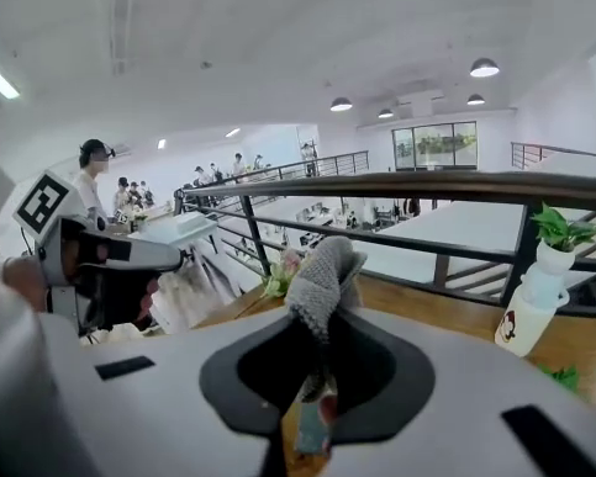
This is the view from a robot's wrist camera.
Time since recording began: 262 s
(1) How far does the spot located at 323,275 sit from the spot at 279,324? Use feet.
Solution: roughly 0.1 ft
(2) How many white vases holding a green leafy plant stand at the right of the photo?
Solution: There is one white vase with a green leafy plant.
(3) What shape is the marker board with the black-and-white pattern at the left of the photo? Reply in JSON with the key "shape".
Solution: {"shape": "square"}
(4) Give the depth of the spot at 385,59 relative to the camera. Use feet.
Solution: roughly 8.7 ft
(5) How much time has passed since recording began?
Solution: 262 seconds
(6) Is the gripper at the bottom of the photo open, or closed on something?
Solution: Closed on a grey cloth
